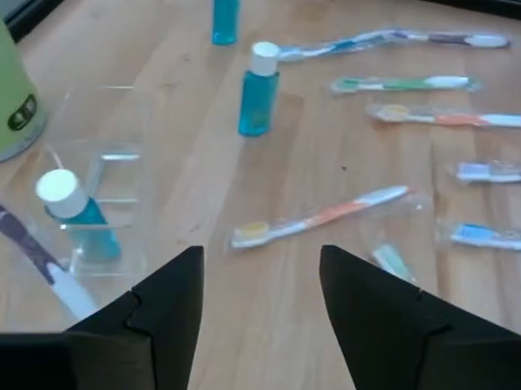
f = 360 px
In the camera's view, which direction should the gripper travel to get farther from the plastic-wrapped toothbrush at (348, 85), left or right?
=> left
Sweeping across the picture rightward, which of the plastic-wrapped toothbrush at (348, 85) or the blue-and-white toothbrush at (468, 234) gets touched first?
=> the plastic-wrapped toothbrush
